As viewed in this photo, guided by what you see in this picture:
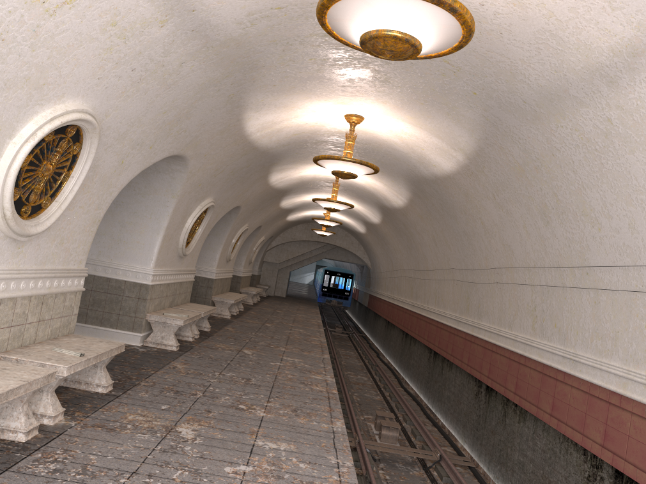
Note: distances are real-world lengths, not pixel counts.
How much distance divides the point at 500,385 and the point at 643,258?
4042 mm

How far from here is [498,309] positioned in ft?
30.1

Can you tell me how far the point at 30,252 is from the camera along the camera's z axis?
4.98 m

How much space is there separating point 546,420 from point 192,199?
6288mm

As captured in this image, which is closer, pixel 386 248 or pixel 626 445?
pixel 626 445

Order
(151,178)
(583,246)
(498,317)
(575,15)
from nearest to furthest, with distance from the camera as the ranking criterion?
(575,15)
(583,246)
(151,178)
(498,317)

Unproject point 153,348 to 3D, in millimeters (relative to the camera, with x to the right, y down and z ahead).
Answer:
(-2649, 1674, 8860)

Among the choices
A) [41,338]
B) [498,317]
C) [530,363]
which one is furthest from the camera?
[498,317]

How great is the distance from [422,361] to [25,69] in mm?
12480

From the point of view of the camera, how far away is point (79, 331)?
890 cm

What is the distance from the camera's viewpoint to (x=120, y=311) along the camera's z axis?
8.93m

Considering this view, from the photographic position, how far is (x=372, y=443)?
9090 mm

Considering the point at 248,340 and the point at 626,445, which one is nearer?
the point at 626,445

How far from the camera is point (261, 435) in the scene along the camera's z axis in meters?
5.39

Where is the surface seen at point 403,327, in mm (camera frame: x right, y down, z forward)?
(2481, 2629, 17474)

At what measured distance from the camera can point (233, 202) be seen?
12649 mm

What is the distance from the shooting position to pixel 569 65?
4.57 meters

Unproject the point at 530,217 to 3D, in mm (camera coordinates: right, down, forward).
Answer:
(2640, -314, 7234)

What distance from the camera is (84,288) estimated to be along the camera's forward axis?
6.27 metres

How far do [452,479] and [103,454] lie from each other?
535 cm

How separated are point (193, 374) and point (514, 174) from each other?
4.86 m

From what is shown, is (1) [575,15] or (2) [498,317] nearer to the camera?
(1) [575,15]

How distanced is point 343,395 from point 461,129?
7069mm
